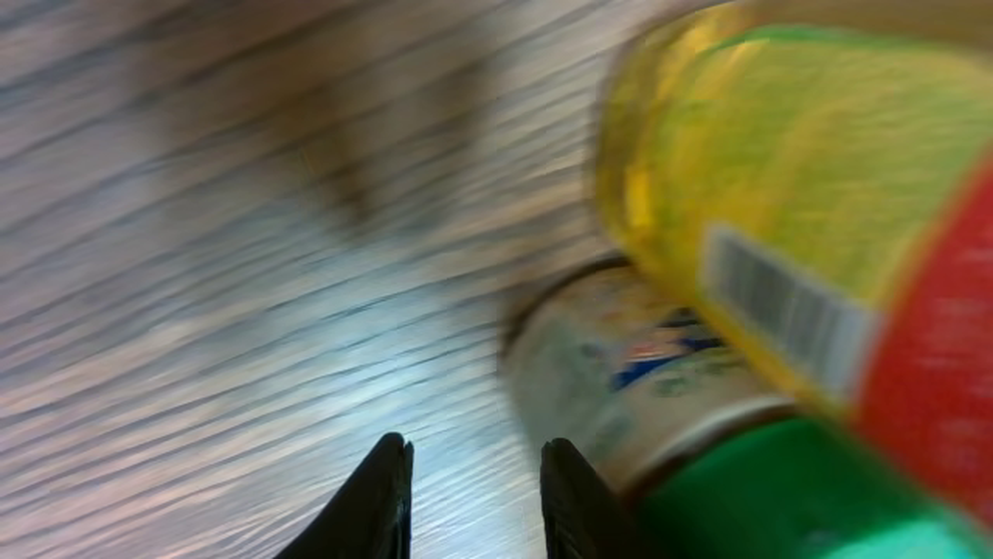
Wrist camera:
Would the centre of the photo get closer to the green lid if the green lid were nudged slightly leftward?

yes

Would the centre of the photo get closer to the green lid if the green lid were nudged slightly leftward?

yes

